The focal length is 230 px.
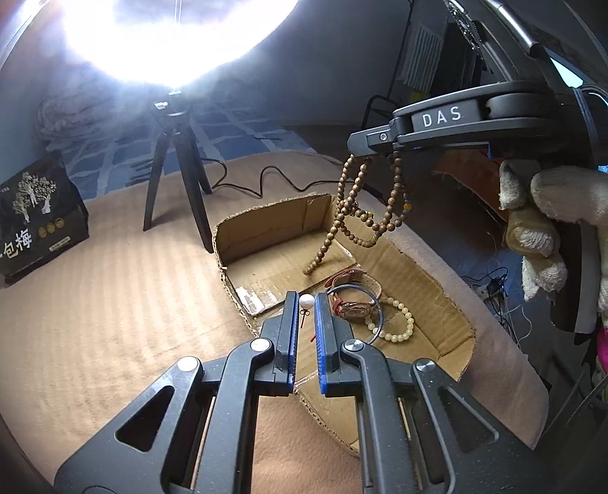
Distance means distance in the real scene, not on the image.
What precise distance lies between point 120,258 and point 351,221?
31.7cm

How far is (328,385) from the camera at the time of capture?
66mm

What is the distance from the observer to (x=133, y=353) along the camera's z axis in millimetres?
168

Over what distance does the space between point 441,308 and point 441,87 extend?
2.284 m

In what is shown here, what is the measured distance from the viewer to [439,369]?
0.198 feet

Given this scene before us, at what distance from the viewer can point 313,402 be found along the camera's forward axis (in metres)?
0.171

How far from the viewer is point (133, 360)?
164 millimetres

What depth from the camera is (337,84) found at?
156.4 cm

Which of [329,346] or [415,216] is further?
[415,216]

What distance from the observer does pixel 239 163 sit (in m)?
0.451

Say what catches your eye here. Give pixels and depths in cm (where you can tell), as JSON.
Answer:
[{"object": "watch", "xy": [355, 308], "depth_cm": 22.8}, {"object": "pale bead bracelet", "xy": [399, 323]}, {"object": "pearl earring", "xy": [306, 303], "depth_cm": 12.5}, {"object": "tan blanket", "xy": [113, 285], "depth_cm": 21.4}, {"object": "thin blue bangle", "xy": [376, 300]}, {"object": "necklace", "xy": [350, 212]}]

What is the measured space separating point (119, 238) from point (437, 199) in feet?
4.693

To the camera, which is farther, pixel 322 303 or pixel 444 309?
pixel 444 309

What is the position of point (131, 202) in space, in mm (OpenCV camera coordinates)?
(-301, -64, 320)

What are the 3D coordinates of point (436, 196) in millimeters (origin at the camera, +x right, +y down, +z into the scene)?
(797, -261, 1238)

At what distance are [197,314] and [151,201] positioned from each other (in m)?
0.175

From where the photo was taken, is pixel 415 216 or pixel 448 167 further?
pixel 448 167

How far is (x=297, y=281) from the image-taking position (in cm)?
26.3
